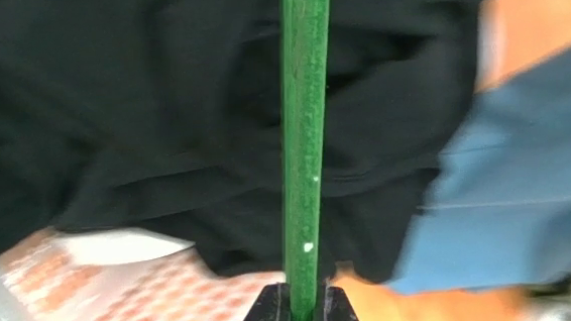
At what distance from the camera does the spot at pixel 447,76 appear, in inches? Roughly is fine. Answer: I'd say 13 inches.
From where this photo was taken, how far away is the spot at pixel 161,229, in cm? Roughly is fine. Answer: 32 centimetres from the camera.
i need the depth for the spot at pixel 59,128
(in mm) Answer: Around 287 millimetres.
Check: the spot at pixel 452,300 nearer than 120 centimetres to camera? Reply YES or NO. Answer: YES
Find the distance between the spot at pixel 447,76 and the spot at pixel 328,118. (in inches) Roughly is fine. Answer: Roughly 3 inches.
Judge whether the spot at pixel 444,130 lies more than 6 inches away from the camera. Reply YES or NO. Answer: YES
